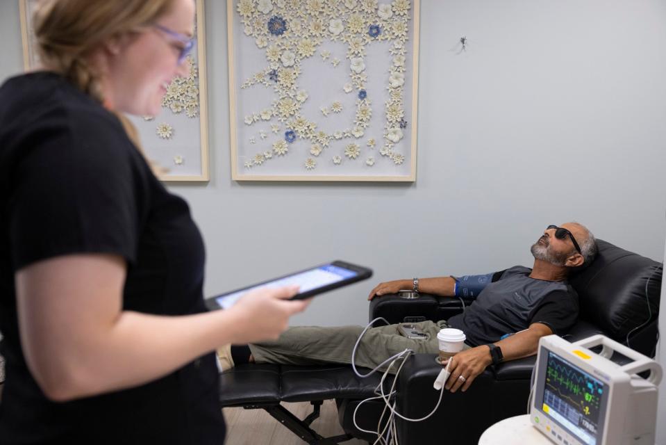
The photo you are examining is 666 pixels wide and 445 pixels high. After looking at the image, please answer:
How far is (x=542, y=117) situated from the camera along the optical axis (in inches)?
111

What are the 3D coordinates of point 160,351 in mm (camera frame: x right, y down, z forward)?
(-204, 152, 613)

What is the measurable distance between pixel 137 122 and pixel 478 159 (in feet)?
6.43

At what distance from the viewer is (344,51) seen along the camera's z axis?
2.85 m

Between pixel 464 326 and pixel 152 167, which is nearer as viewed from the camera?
pixel 152 167

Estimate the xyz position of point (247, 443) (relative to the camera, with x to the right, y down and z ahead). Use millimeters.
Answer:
(-400, 1036, 2436)

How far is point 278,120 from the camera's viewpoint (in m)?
2.93

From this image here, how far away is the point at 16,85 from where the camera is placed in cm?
65

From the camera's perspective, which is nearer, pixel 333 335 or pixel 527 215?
pixel 333 335

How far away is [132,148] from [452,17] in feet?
8.34

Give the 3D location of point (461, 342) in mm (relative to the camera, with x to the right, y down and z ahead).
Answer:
(488, 455, 1976)

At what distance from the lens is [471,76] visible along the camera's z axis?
9.30 ft

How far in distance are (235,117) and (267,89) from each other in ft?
0.79

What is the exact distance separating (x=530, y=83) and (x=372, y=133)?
89cm

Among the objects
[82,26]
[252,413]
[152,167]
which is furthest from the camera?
[252,413]

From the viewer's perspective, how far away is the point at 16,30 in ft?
9.85

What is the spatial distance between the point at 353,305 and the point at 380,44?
149 centimetres

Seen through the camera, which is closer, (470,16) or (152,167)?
(152,167)

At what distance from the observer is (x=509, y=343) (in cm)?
201

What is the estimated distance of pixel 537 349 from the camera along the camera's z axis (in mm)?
2066

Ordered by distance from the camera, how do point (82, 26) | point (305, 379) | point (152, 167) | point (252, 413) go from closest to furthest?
1. point (82, 26)
2. point (152, 167)
3. point (305, 379)
4. point (252, 413)

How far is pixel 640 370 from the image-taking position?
1319 millimetres

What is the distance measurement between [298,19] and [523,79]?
1264mm
